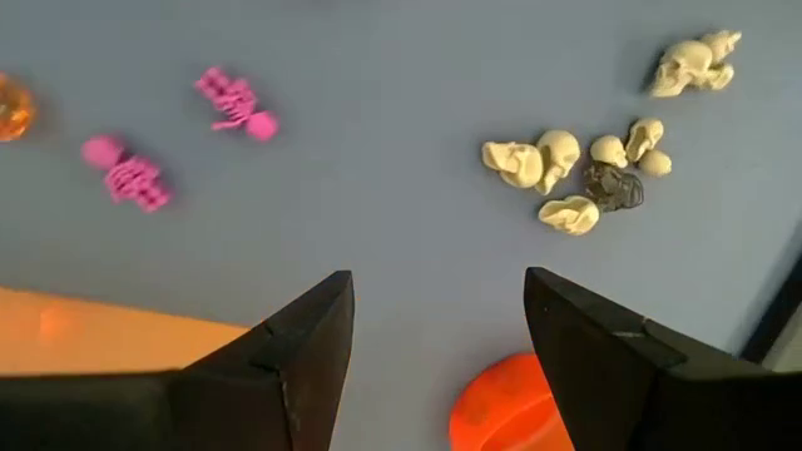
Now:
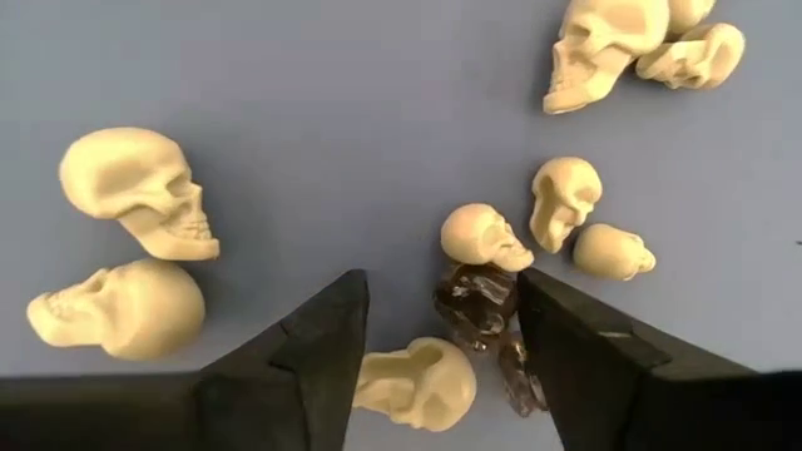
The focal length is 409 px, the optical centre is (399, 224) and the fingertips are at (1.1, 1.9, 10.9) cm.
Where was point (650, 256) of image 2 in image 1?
[672, 167]
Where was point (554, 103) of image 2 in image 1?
[656, 94]
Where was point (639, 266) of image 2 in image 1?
[669, 171]
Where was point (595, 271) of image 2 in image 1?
[650, 171]
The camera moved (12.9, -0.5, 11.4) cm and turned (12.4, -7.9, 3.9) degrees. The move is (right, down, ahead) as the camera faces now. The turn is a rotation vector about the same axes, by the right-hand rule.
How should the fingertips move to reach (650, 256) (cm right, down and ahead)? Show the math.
Same point in image 1: (672, 167)
Lens distortion: small
Corrected for the turn = (672, 167) rotated by (-12.4, 7.9, -3.9) degrees = (756, 232)
Parallax in x = 756 - 650 = 106 px
Pixels from centre = 756 - 399 = 357 px
Depth = (focal length · move right - pixels from centre · move ahead) / parallax = (409 · 12.9 - 357 · 11.4) / 106 = (5276.1 - 4069.8) / 106 = 1206.3 / 106 = 11.4 cm
Right of the camera = (x - centre x) · depth / focal length = (650 - 399) · 11.4 / 409 = 7.0 cm
Down from the camera = (y - centre y) · depth / focal length = (256 - 224) · 11.4 / 409 = 0.9 cm
From the fingertips = (right, down, depth) - fingertips = (7.0, 0.9, 11.4) - (1.1, 1.9, 10.9) = (5.9, -1.0, 0.5) cm
Would the fingertips close on that exact spot? no
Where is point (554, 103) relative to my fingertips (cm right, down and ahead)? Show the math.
Same point in image 1: (656, 94)
Lens distortion: small
Corrected for the turn = (656, 94) rotated by (-12.4, 7.9, -3.9) degrees = (719, 159)
Parallax in x = 719 - 554 = 165 px
Pixels from centre = 719 - 399 = 320 px
Depth = (focal length · move right - pixels from centre · move ahead) / parallax = (409 · 12.9 - 320 · 11.4) / 165 = (5276.1 - 3648) / 165 = 1628.1 / 165 = 9.9 cm
Right of the camera = (x - centre x) · depth / focal length = (554 - 399) · 9.9 / 409 = 3.8 cm
Down from the camera = (y - centre y) · depth / focal length = (103 - 224) · 9.9 / 409 = -2.9 cm
From the fingertips = (right, down, depth) - fingertips = (3.8, -2.9, 9.9) - (1.1, 1.9, 10.9) = (2.7, -4.8, -1.0) cm
Would the fingertips close on that exact spot? no
